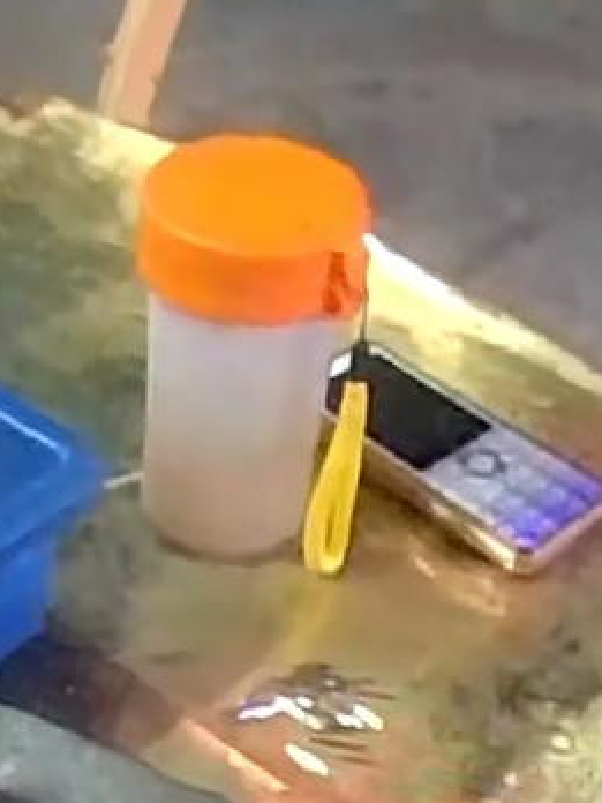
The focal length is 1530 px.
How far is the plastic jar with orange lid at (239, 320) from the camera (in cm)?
50.9
